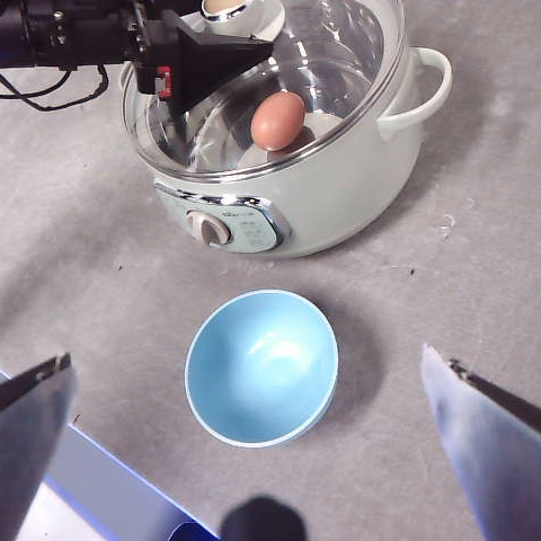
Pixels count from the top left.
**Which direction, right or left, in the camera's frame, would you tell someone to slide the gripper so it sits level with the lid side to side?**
right

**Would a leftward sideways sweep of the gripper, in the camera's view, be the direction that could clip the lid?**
no

